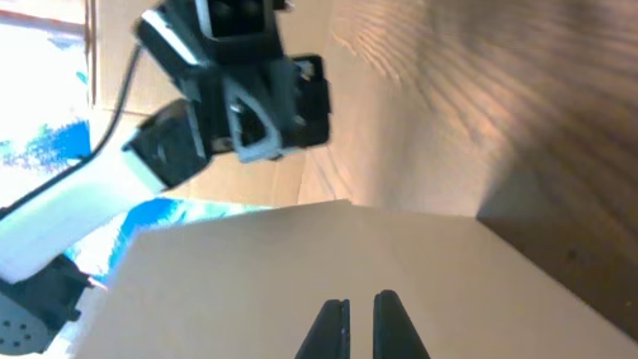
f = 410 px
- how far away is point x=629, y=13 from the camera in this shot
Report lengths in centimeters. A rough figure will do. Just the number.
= 18
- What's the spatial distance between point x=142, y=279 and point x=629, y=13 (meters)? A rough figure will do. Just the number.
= 0.26
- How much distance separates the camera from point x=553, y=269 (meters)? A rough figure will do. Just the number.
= 0.22
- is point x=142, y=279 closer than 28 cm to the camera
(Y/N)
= Y
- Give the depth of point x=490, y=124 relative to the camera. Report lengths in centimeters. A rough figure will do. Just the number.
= 29
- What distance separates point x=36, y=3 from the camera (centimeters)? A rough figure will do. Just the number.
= 85
